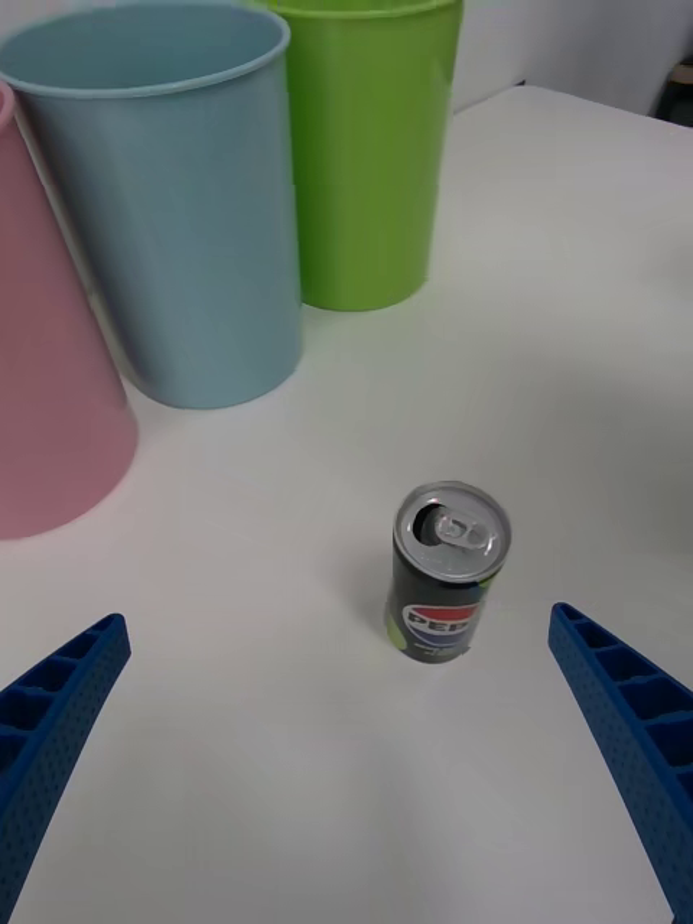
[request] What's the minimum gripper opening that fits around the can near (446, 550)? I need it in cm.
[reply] 4.4
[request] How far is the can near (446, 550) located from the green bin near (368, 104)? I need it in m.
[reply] 0.311
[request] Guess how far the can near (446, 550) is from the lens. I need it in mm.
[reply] 247
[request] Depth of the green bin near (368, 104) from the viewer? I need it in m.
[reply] 0.379
